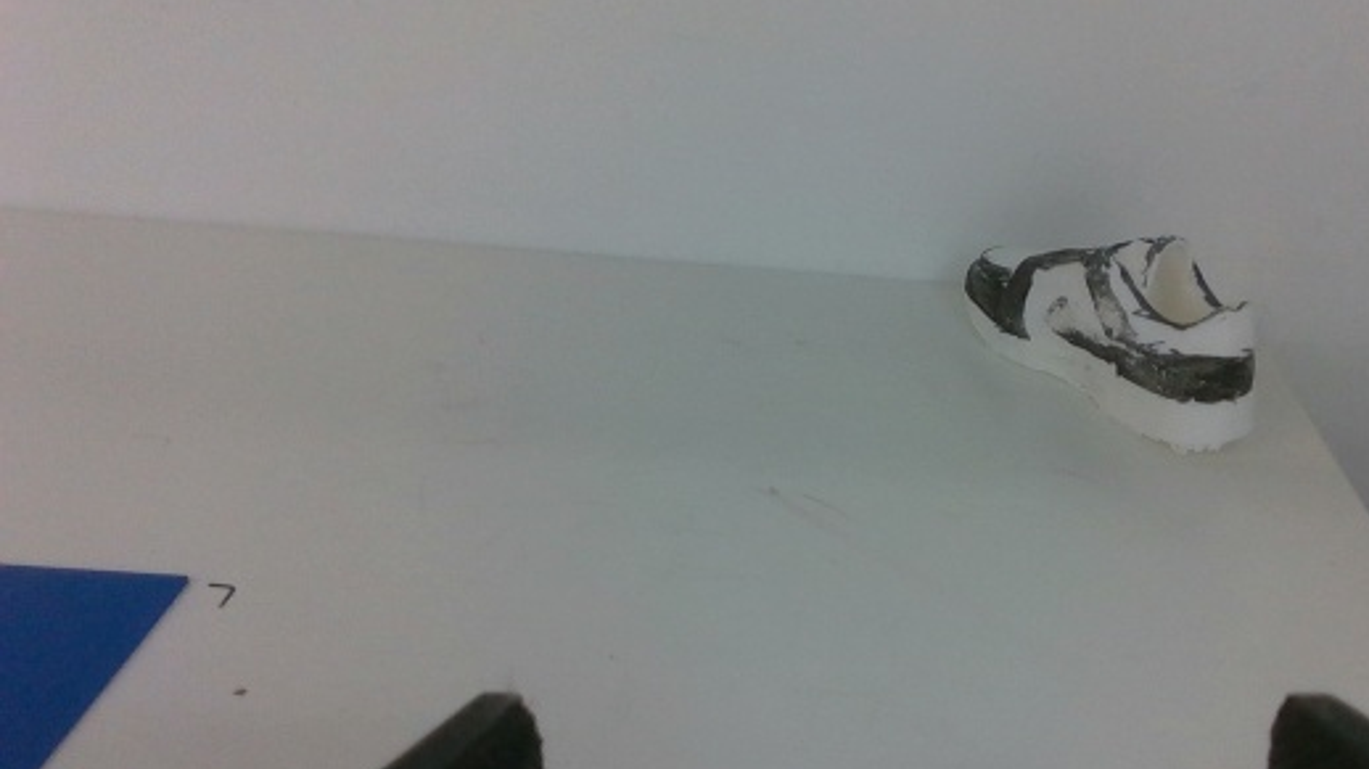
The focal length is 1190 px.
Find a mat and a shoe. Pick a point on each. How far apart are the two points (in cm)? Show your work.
Mat: at (64, 651), depth ≈ 35.1 cm
Shoe: at (1116, 334), depth ≈ 51.5 cm
Gap in the image plane ≈ 36.2 cm
Depth gap = 51.5 − 35.1 = 16.4 cm
Total distance = √(gap in the image plane² + depth gap²) = √(36.2² + 16.4²) = 39.7 cm
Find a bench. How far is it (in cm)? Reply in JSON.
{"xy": [791, 561], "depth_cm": 42.0}
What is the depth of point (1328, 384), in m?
0.672
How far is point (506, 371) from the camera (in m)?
0.522
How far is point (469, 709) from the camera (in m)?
0.109
